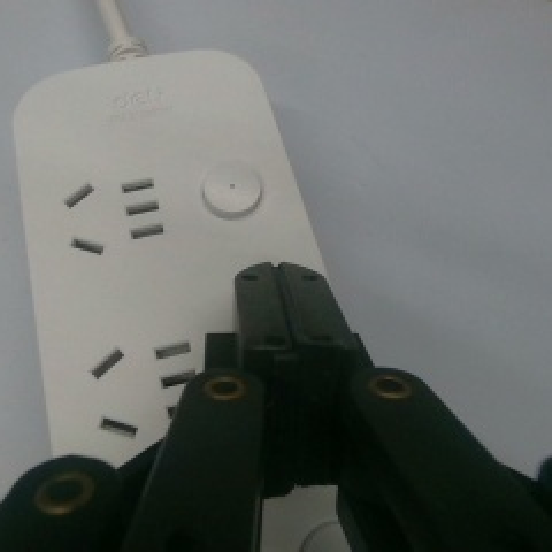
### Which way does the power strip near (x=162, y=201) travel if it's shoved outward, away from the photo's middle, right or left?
Left

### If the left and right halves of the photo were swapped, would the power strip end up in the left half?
No

